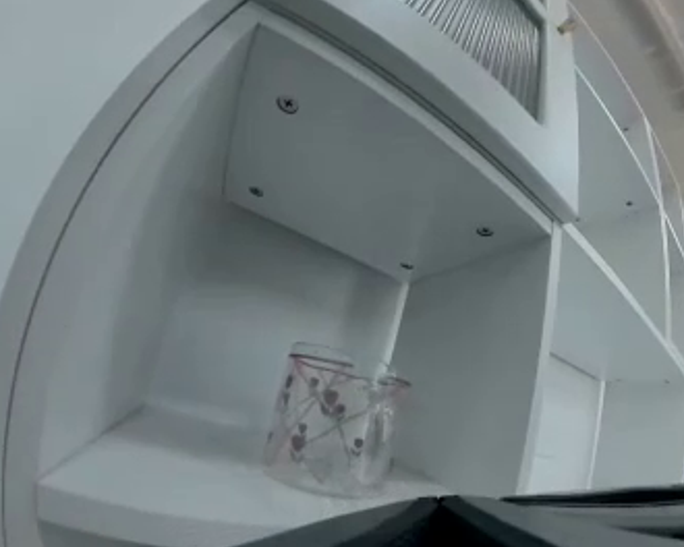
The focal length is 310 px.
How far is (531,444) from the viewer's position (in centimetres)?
17.0

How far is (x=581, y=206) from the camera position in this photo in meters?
0.57

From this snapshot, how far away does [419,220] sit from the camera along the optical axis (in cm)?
28.9

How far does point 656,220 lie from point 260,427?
2.599 ft

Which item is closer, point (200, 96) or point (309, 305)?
point (200, 96)

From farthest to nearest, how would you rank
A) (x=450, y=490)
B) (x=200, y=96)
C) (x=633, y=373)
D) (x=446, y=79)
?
(x=633, y=373) > (x=450, y=490) > (x=446, y=79) > (x=200, y=96)

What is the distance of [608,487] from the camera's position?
480 mm

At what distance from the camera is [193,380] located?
0.33 metres

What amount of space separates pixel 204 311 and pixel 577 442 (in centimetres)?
82.2

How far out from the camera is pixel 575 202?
0.23 meters

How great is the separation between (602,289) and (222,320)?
43.7cm

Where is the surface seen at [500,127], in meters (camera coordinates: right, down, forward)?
(0.104, -0.108, 0.199)

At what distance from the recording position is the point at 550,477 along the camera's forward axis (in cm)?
48.4

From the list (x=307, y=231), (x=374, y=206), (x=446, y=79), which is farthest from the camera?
(x=307, y=231)

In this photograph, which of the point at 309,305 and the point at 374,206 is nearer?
the point at 374,206

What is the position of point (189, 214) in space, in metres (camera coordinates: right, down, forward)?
(-0.119, -0.048, 0.251)

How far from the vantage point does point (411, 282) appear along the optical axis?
1.393 ft

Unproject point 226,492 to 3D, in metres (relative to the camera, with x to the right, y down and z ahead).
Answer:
(-0.065, 0.105, 0.137)

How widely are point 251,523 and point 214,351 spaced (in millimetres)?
252

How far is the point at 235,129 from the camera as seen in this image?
0.25m

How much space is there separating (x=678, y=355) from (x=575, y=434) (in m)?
0.32

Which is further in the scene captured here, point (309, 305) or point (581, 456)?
point (581, 456)

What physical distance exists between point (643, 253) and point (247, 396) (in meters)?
0.73
